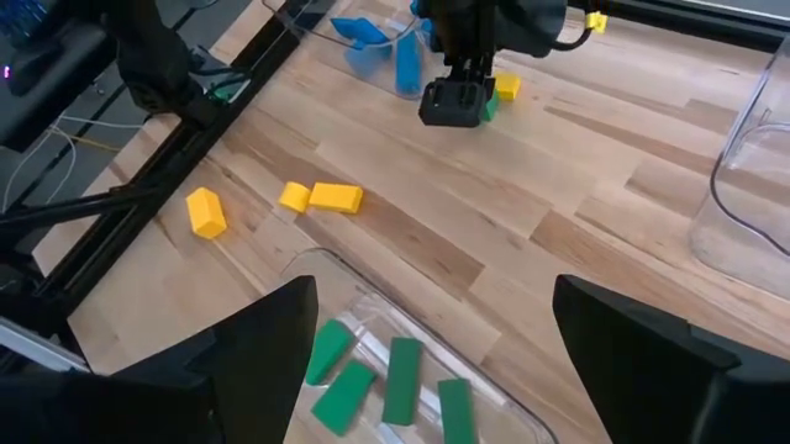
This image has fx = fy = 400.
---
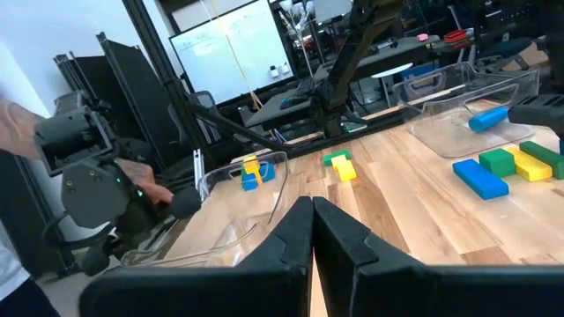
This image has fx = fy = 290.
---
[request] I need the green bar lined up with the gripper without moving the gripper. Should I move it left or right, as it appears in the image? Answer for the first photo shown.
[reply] left
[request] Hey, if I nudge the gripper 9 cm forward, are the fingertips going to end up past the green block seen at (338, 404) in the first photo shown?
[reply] no
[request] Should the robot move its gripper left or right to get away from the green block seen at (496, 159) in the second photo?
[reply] left
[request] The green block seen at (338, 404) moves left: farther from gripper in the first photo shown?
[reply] yes
